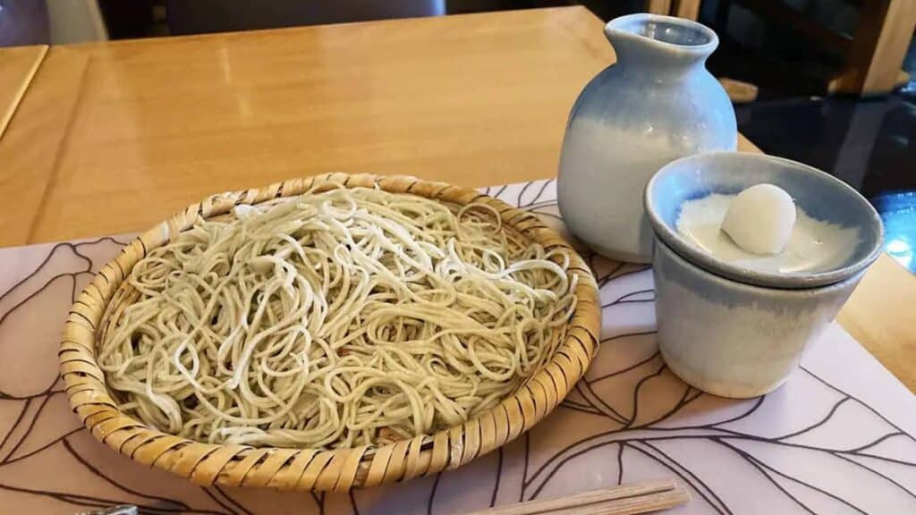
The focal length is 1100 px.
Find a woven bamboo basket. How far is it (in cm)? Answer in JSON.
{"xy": [309, 459], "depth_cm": 39.2}
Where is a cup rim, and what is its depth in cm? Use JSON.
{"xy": [757, 274], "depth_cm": 41.5}
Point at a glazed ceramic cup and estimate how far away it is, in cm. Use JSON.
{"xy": [736, 299], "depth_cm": 42.5}
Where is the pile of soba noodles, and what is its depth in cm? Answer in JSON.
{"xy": [333, 320], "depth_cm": 46.6}
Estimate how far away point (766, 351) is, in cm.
44.0
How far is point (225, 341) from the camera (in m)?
0.461
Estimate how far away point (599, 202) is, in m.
0.523
